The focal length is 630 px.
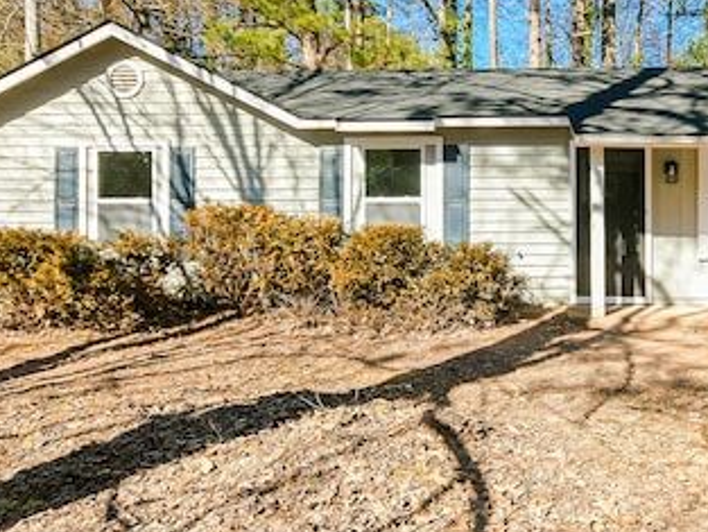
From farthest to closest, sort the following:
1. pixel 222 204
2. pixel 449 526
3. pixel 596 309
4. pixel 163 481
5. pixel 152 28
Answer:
pixel 152 28 > pixel 222 204 > pixel 596 309 > pixel 163 481 > pixel 449 526

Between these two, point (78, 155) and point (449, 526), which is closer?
point (449, 526)

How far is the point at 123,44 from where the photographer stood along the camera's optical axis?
374 inches

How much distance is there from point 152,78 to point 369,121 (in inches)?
127

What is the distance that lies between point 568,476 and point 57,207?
8519mm

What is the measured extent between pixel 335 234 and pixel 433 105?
250 cm

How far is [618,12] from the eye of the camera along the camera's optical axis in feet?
62.1

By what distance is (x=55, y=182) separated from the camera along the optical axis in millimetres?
9791

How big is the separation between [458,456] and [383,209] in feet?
18.6

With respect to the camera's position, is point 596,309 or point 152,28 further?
point 152,28

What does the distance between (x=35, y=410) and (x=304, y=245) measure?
11.2 ft

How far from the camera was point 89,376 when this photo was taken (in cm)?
605

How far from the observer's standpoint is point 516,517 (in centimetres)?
285

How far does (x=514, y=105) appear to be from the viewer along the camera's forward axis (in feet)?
28.0

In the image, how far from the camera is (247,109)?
9.38 meters

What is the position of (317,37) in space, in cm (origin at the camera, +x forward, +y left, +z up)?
(1522, 70, 540)

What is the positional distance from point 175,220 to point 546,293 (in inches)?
206

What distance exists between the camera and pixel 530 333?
6.72m

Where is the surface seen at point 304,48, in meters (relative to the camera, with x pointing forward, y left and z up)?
(15.37, 1.01, 5.16)

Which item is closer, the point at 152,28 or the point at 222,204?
the point at 222,204

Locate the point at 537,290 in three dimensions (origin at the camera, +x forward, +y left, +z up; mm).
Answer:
(8383, -2577, -346)

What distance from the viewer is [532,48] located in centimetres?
1687

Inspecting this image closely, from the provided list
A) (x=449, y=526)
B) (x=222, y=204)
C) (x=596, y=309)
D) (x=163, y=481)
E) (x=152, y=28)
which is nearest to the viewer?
(x=449, y=526)
